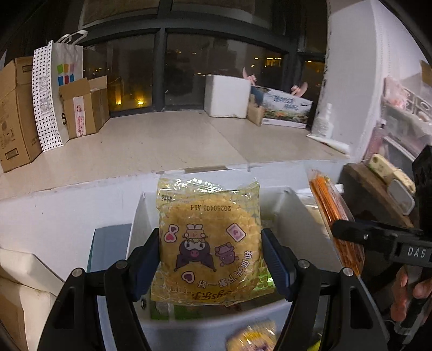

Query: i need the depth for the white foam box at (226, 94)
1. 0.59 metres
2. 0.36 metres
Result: 1.
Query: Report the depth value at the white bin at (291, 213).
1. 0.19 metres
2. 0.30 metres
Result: 2.
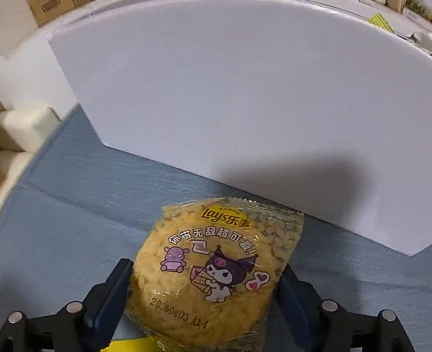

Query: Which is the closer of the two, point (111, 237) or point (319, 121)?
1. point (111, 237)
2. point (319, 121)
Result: 2.
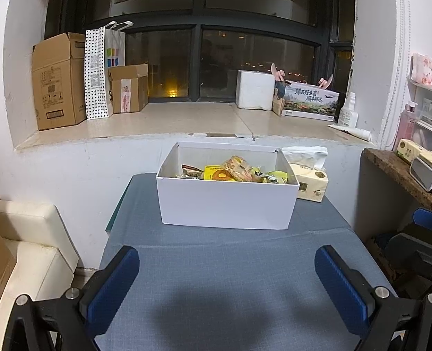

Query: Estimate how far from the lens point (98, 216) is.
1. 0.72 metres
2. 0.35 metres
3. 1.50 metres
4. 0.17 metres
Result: 1.
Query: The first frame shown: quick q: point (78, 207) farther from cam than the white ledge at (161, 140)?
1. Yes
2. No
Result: 2.
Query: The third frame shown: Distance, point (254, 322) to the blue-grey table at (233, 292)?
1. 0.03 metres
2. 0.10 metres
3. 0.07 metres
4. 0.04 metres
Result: 3.
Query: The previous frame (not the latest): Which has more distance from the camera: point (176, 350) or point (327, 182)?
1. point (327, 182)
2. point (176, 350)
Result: 1.
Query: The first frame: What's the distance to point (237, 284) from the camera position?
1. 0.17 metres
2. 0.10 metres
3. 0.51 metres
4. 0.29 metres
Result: 2.
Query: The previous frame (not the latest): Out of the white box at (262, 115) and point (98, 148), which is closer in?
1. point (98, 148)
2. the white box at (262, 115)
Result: 2.
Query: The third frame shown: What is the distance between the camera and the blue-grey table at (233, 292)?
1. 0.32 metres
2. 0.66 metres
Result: 1.
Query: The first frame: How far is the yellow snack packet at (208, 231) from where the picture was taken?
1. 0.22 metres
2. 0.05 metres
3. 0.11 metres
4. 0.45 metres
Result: 3.
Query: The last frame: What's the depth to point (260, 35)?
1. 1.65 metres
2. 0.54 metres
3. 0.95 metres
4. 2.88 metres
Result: 3.
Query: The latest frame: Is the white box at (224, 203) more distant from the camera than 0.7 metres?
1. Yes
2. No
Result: 2.
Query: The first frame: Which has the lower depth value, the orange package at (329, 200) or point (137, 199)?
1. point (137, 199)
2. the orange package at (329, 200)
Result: 2.
